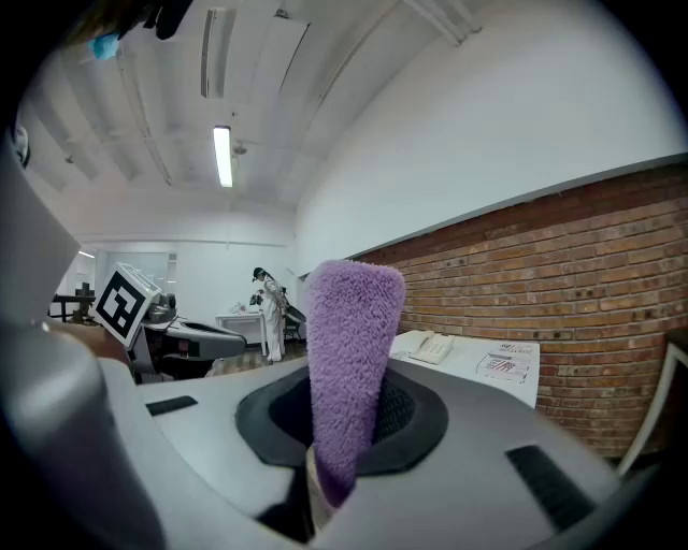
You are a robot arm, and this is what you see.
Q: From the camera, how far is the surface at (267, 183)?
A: Its depth is about 267.6 cm.
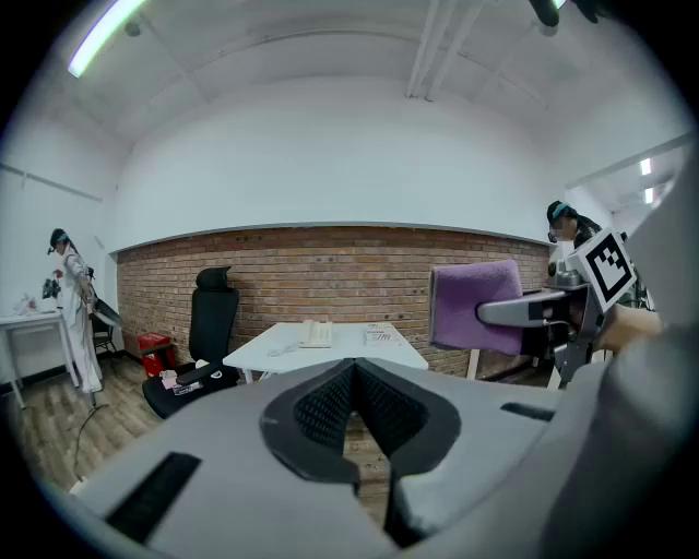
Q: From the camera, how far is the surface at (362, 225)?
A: Its depth is about 104.7 cm.
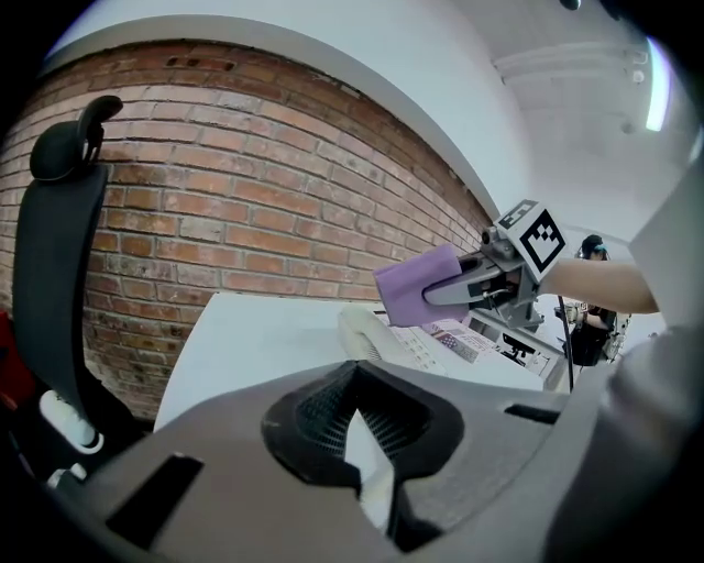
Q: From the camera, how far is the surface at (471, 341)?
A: Its depth is about 41.5 cm.
